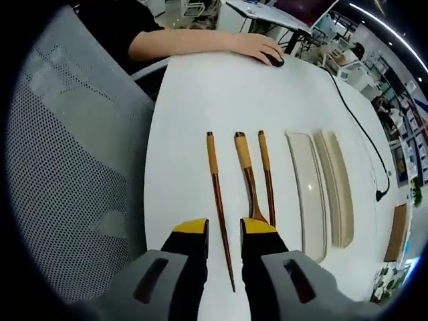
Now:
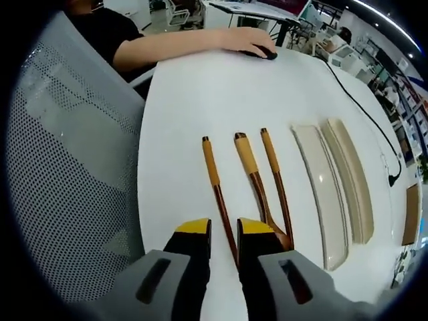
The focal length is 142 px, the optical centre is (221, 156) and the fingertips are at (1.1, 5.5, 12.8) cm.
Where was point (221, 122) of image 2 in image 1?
[224, 120]
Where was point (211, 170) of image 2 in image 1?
[212, 161]
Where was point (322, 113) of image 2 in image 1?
[317, 124]
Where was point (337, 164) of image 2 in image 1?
[324, 172]
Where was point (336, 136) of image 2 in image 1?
[326, 147]
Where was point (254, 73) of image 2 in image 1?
[259, 78]
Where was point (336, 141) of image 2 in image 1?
[326, 151]
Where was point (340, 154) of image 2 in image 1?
[328, 163]
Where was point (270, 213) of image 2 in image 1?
[258, 204]
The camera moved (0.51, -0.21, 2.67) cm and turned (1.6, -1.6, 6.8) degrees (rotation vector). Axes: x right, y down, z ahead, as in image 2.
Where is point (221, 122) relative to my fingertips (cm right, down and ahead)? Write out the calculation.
Match in image 1: (224, 120)
Lens distortion: small
With the camera's turn undone = (224, 120) rotated by (-1.6, 1.6, -6.8) degrees = (224, 124)
Disparity in x = 224 − 221 = 3 px, too small to triangulate
Depth by eye ≈ 19.0 cm
Right of the camera ≈ 0.1 cm
Down from the camera ≈ -4.7 cm
From the fingertips = (right, down, depth) − fingertips = (0.1, -4.7, 19.0) − (1.1, 5.5, 12.8) = (-1.0, -10.2, 6.2) cm
Is that point where the fingertips would close? no
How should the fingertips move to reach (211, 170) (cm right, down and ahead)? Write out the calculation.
Match in image 1: (212, 161)
Lens distortion: small
With the camera's turn undone = (212, 161) rotated by (-1.6, 1.6, -6.8) degrees = (217, 166)
Disparity in x = 217 − 211 = 6 px, too small to triangulate
Depth by eye ≈ 15.9 cm
Right of the camera = (x − centre x) × depth / focal length = (211 − 221) × 15.9 / 142 = -1.1 cm
Down from the camera = (y − centre y) × depth / focal length = (170 − 156) × 15.9 / 142 = 1.6 cm
From the fingertips = (right, down, depth) − fingertips = (-1.1, 1.6, 15.9) − (1.1, 5.5, 12.8) = (-2.2, -3.9, 3.1) cm
Is that point where the fingertips would close? no
